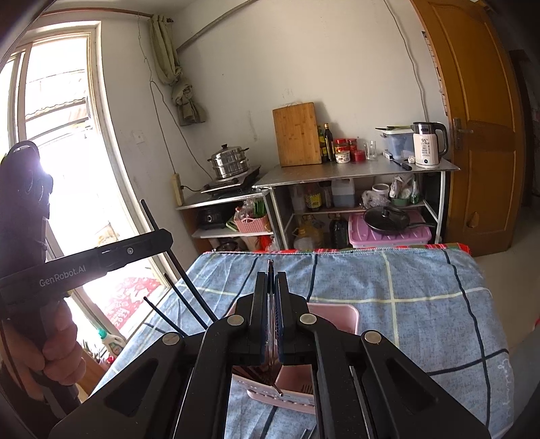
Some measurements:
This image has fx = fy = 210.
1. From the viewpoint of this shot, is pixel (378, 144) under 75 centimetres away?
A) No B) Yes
A)
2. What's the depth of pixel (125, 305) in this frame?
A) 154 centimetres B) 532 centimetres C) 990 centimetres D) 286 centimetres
A)
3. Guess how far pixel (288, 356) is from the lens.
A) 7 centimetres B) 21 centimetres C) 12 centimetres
A)
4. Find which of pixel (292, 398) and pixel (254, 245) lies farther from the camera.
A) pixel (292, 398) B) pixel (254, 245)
B)
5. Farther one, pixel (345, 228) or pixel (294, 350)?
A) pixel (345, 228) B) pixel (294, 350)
A)
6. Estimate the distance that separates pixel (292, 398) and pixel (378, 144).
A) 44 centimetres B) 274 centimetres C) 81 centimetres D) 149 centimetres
D)
